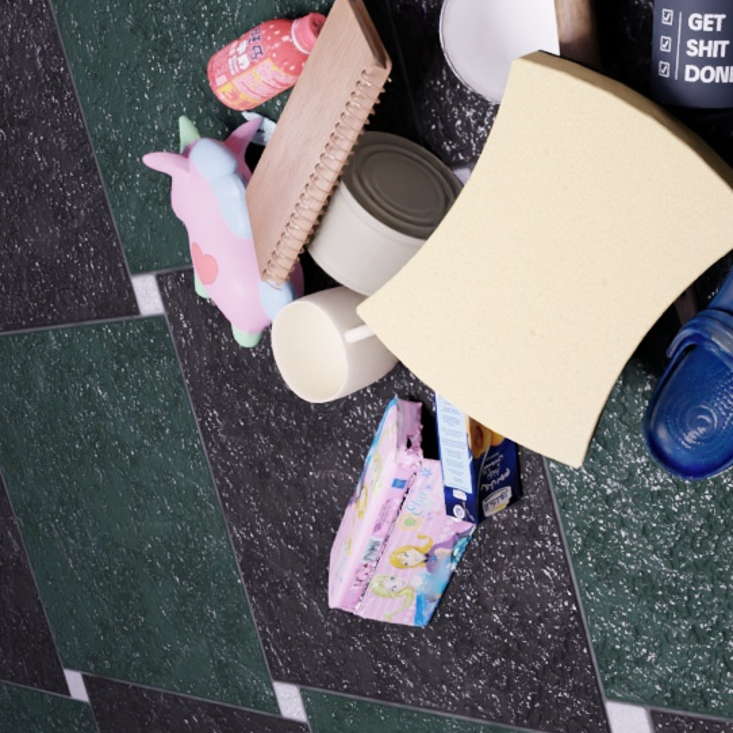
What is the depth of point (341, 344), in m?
1.08
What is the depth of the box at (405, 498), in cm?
120.2
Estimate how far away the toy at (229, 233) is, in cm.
117.9
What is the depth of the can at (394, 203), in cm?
104.2
